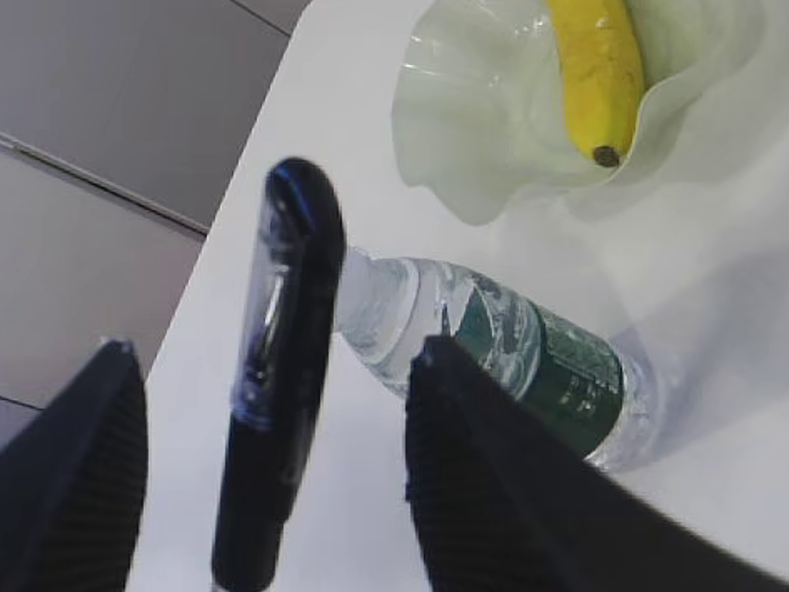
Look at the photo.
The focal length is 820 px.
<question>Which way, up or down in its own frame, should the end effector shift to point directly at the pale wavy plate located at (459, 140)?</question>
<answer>Down.</answer>
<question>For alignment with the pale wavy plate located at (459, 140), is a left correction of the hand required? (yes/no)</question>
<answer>No.</answer>
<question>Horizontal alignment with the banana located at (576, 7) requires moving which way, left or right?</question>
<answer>Right.</answer>
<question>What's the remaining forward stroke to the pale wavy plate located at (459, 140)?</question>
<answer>14.8 inches.</answer>
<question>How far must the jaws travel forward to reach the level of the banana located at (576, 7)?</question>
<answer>14.4 inches.</answer>
